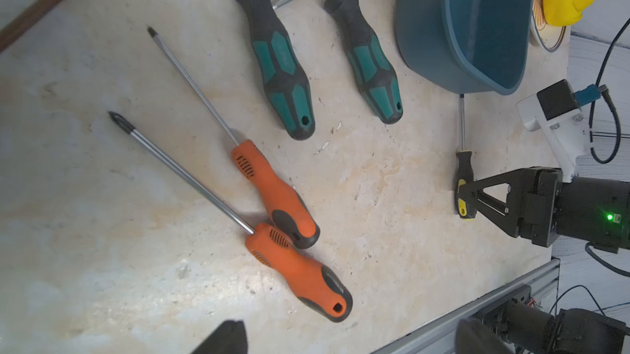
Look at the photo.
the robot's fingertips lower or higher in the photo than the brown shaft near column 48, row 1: lower
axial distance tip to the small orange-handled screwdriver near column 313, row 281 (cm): 7.8
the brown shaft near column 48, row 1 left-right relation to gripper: left
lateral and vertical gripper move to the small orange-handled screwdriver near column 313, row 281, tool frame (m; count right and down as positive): -0.020, 0.064
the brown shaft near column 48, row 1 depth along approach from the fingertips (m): 0.081
